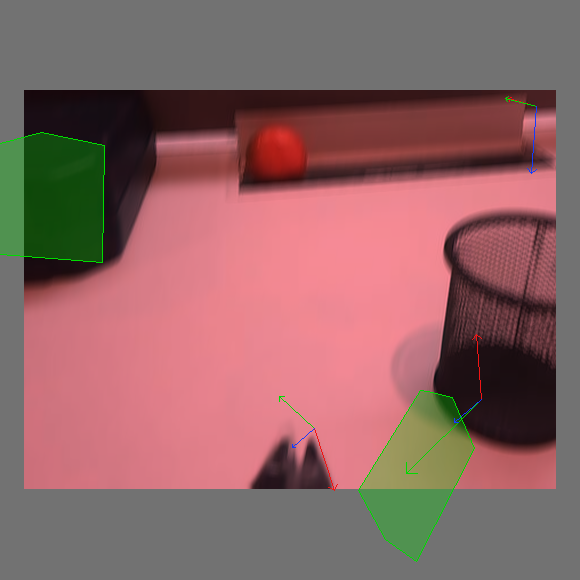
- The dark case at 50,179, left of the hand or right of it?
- left
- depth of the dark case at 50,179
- Depth: 381mm.
